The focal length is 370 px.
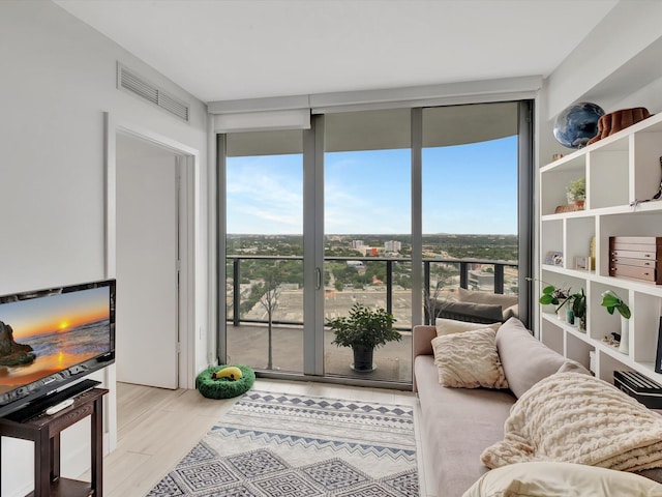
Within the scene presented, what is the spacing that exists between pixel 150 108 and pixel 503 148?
2.81 m

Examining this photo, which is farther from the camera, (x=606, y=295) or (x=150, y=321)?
(x=150, y=321)

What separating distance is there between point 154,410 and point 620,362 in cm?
316

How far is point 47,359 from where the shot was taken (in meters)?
1.68

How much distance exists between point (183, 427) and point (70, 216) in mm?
1600

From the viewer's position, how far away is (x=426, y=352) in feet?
9.34

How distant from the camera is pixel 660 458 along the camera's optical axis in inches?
42.6

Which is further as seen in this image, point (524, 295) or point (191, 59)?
point (524, 295)

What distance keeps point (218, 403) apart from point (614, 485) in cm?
270

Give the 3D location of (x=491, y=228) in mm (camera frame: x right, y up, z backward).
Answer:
(1361, 171, -3127)

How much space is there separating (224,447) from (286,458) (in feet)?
1.36

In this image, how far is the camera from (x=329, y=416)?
9.04 feet

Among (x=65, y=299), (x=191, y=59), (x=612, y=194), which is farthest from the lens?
(x=191, y=59)

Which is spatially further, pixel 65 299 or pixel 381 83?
pixel 381 83

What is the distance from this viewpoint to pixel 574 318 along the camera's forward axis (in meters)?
2.43

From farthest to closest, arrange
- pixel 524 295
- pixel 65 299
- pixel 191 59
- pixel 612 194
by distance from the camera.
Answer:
pixel 524 295 → pixel 191 59 → pixel 612 194 → pixel 65 299

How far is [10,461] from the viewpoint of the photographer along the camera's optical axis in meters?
1.71

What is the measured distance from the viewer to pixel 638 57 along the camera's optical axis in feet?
5.95

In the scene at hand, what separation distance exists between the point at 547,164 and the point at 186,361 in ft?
11.3

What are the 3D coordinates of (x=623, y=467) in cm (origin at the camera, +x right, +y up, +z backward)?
(87, -65, -110)

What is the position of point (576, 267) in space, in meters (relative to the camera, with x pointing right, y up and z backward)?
(1.62, -0.13, -2.43)

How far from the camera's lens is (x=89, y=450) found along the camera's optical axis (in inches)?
86.3

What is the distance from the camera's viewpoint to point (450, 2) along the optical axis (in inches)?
76.5
